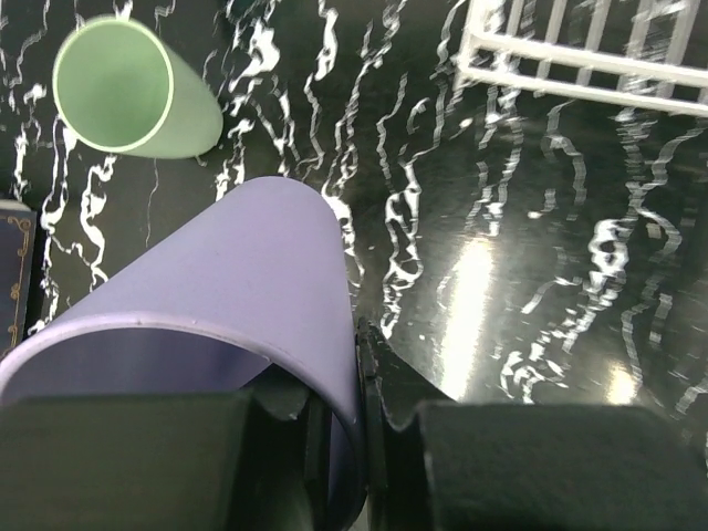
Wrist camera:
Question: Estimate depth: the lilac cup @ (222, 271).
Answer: Roughly 0.095 m.

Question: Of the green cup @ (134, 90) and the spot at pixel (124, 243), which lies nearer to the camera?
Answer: The green cup @ (134, 90), by the look of it.

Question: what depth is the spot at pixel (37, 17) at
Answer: Its depth is about 0.366 m.

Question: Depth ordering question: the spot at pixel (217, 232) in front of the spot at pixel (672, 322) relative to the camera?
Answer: yes

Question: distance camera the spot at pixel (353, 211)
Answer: It's roughly 0.356 m from the lens.

